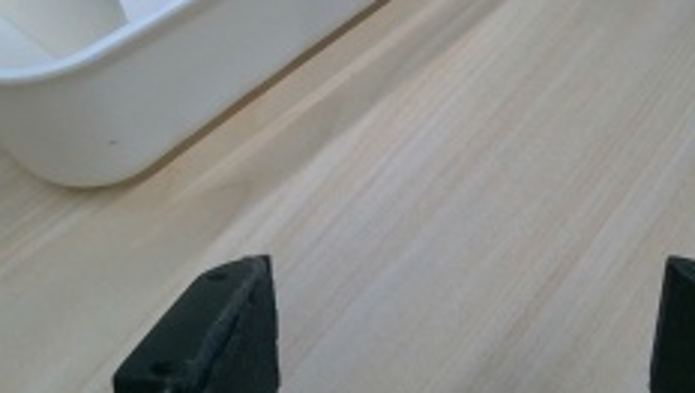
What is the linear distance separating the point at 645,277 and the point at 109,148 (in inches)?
5.65

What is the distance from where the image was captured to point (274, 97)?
21.1cm

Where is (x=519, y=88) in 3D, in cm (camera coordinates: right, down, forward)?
(5.6, -3.5, 21.0)

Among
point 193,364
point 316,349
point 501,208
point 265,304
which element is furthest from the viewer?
point 501,208

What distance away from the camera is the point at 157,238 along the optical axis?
0.594 ft

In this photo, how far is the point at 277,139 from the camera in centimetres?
20.1

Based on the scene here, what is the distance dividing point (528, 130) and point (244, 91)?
0.285 feet

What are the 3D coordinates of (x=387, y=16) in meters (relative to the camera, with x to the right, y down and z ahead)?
(0.015, -0.062, 0.233)

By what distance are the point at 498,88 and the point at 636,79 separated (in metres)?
0.047

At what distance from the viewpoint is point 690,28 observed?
0.740 feet

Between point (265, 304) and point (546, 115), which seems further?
point (546, 115)

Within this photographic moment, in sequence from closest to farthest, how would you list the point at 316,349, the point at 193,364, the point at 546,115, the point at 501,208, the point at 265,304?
the point at 193,364 < the point at 265,304 < the point at 316,349 < the point at 501,208 < the point at 546,115

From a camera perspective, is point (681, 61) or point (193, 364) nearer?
point (193, 364)

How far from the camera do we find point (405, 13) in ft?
0.765

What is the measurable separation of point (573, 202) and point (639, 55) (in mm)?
70

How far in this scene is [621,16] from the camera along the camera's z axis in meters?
0.230

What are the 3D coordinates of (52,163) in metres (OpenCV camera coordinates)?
(-0.073, -0.008, 0.172)

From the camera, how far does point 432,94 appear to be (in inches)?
8.27

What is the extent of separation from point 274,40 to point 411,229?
67 millimetres

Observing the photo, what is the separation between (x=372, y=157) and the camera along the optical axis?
195mm

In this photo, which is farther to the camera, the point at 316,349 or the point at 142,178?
the point at 142,178

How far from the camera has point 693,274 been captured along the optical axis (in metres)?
0.084

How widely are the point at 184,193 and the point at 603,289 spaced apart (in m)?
0.119
